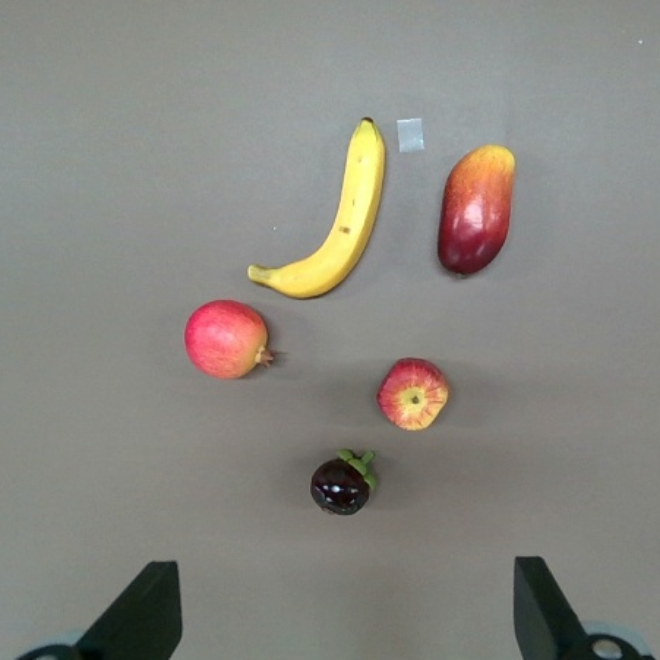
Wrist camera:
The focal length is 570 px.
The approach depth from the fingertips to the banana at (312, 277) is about 40 cm.
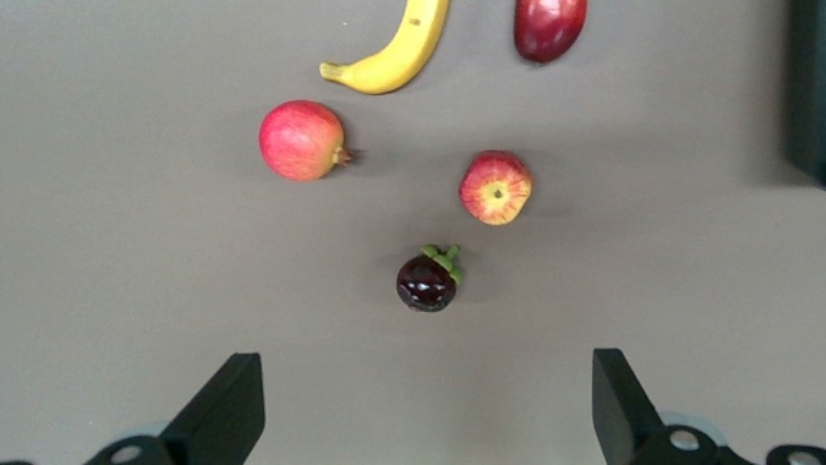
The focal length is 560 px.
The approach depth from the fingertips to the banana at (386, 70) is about 37 cm.
